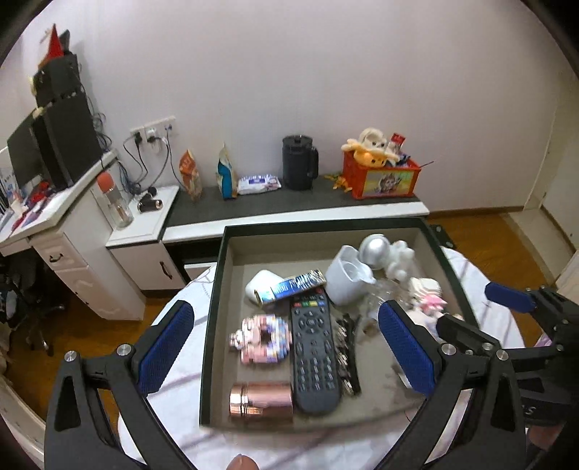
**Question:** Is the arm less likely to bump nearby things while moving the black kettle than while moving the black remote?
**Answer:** No

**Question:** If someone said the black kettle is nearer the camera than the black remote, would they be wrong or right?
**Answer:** Wrong

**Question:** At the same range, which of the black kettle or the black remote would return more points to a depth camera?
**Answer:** The black kettle

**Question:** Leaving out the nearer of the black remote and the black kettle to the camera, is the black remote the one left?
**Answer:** No

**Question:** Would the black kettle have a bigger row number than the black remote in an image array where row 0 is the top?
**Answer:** No

